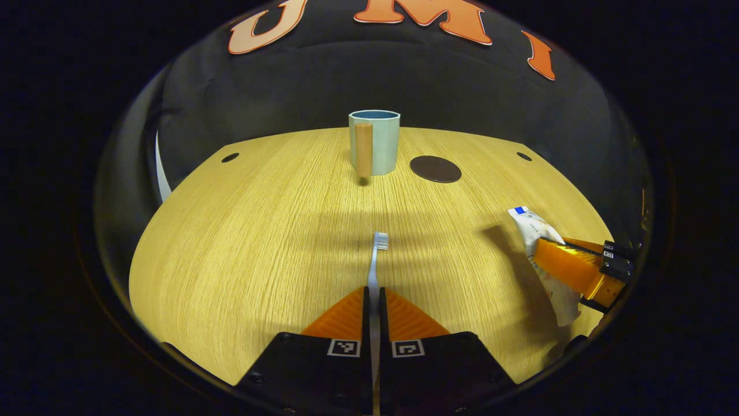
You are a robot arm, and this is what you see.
For the white toothbrush near x=373, y=276 versus the dark round coaster near x=436, y=169, the deeper object is the dark round coaster.
The camera is separated from the wooden desktop near x=259, y=230 by 8.1 inches.
distance from the wooden desktop near x=259, y=230 to the dark round coaster near x=436, y=169 is roughly 11.9 inches
Along the camera's viewing axis, the point at x=489, y=249 is 7.2 inches out.
The point at x=264, y=91 has a depth from the camera of 15.1 inches.
The camera sees the point at x=414, y=87 at a depth of 15.5 inches.
The camera's distance to the point at x=488, y=270 is greater than its distance to the point at x=393, y=321 by 2.8 inches.
From the point at x=488, y=270 to the point at x=489, y=249 it is 1.2 inches.
